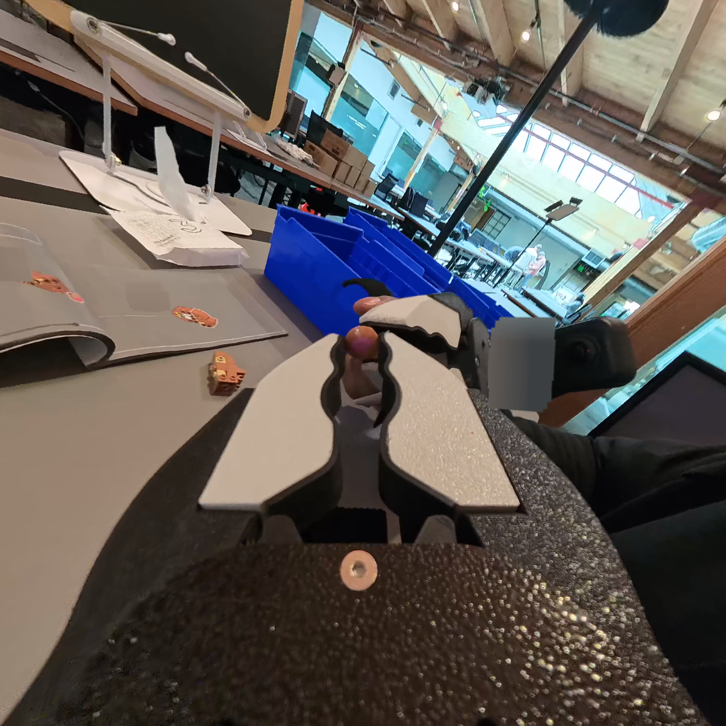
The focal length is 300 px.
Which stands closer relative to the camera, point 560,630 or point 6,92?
point 560,630

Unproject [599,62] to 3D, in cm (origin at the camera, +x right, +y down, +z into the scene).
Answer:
(296.6, -376.6, 381.3)

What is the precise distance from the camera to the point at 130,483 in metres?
0.181

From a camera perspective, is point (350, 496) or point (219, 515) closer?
point (219, 515)

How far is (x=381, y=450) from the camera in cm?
7.4

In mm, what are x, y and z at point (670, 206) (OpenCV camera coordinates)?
(4722, -2409, 4682)

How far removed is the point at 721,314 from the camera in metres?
3.652

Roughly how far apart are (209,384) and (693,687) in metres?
0.339

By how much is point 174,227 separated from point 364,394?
1.094ft

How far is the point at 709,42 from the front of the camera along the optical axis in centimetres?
288.4

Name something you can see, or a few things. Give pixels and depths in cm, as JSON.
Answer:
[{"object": "dark sleeve", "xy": [628, 471], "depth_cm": 31.9}, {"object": "brown ball", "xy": [361, 342], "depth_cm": 13.4}]

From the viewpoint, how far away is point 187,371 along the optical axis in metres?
0.262

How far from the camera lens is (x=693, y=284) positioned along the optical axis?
4.141 ft

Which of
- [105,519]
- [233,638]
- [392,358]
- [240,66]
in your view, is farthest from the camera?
[240,66]

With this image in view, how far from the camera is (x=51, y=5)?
0.332 m

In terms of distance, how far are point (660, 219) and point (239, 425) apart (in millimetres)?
7178

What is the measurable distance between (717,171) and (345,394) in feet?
19.589

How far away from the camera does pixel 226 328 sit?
32.5cm
